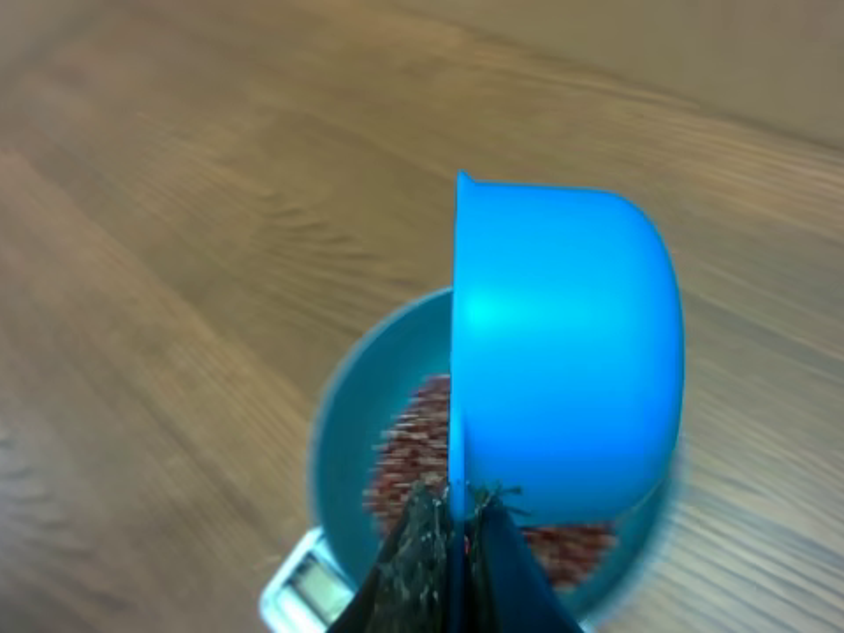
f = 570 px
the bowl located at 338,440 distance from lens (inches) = 11.3
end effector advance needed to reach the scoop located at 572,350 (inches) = 0.9
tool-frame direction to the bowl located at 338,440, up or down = down
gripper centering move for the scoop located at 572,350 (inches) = right by 0.7 and up by 0.8
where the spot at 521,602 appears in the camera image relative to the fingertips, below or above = below
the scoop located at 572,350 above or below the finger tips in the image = above
